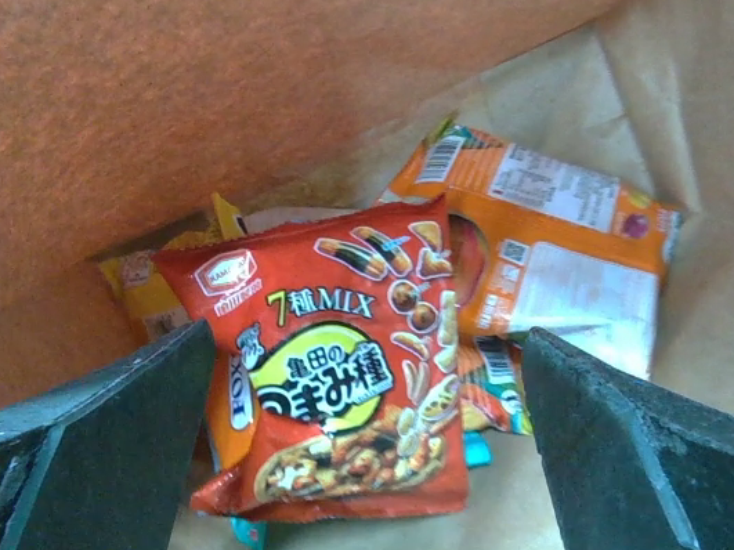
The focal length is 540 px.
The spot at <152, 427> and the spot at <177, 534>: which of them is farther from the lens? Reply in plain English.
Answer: It's the spot at <177, 534>.
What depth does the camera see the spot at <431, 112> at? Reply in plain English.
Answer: The depth is 31.2 cm.
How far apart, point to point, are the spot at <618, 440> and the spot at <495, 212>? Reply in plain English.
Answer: I'd say 18.7 cm.
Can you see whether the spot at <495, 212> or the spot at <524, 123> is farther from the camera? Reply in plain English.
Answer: I think the spot at <524, 123>.
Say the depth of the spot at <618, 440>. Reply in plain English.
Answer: Its depth is about 9.1 cm.
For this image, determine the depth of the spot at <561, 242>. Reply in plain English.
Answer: Maybe 25.5 cm.
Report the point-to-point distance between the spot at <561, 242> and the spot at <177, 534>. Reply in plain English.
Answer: Around 24.5 cm.
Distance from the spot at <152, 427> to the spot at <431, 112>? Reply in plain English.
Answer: Estimated: 25.0 cm.
